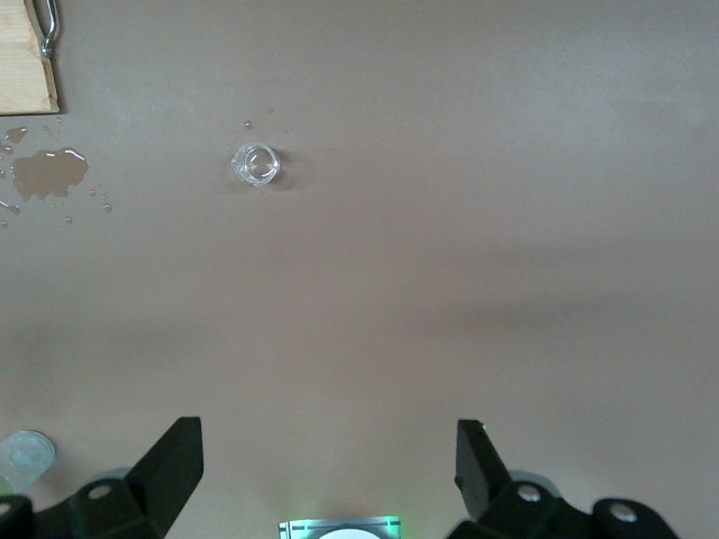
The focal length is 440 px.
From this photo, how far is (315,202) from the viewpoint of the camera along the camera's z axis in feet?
1.876

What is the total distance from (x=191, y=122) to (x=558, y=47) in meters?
0.467

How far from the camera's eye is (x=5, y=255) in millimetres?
574

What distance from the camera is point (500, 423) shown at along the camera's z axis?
2.193 feet

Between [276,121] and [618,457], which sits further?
[618,457]

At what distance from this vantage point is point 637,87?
55.0 centimetres

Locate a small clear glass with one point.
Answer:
[256,165]

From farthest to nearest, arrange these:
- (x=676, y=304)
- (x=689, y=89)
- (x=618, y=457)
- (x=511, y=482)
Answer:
1. (x=618, y=457)
2. (x=676, y=304)
3. (x=689, y=89)
4. (x=511, y=482)

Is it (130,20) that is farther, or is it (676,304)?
(676,304)

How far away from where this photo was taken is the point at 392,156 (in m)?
0.561

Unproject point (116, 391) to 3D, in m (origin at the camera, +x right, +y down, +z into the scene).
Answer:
(-0.359, 0.175, 0.630)

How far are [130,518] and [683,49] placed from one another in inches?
28.27

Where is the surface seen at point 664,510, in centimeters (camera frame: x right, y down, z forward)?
(50.6, 40.1, 72.3)

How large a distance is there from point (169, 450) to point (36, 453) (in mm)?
678

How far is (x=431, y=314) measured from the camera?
61.8 cm

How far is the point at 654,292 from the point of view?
623 mm

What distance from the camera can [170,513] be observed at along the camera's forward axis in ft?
0.400

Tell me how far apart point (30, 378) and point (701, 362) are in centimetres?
99.4
